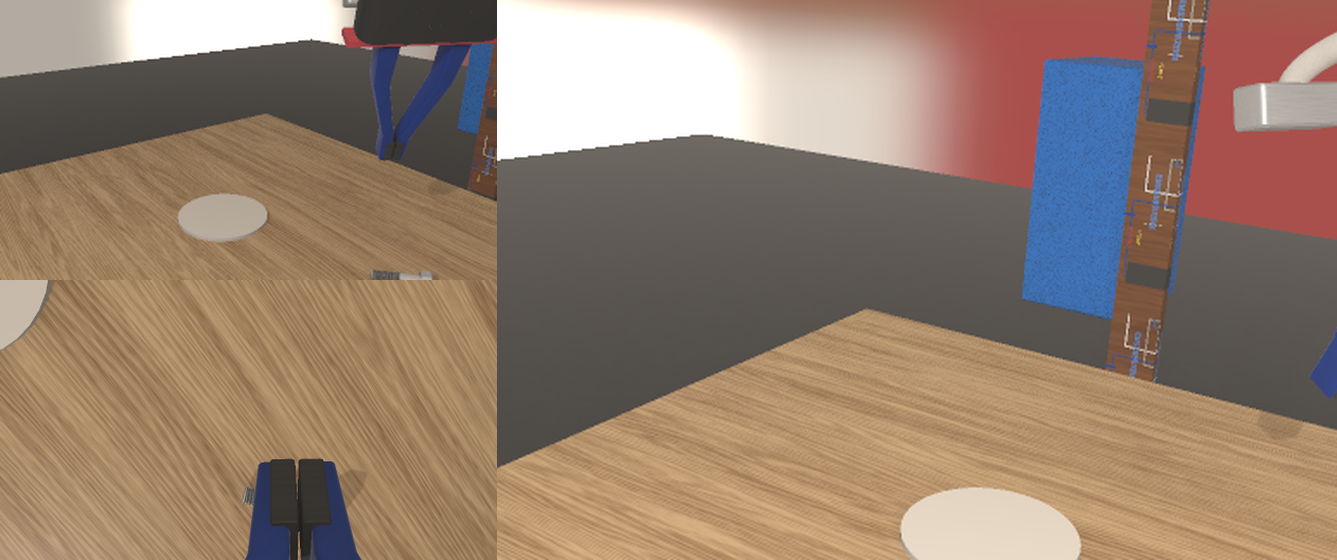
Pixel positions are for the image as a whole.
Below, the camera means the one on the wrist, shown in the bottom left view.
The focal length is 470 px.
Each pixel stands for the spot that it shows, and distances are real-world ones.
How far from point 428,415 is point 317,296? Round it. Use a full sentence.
The distance from point 317,296 to point 428,415 is 8 cm.
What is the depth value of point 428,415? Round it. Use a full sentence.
In camera coordinates, point 428,415 has a depth of 24 cm.
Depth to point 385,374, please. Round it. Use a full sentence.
The depth of point 385,374 is 23 cm.
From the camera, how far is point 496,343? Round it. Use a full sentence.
The photo places point 496,343 at a depth of 23 cm.
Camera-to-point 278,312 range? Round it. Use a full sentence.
Relative to the camera, point 278,312 sits at a depth of 23 cm.
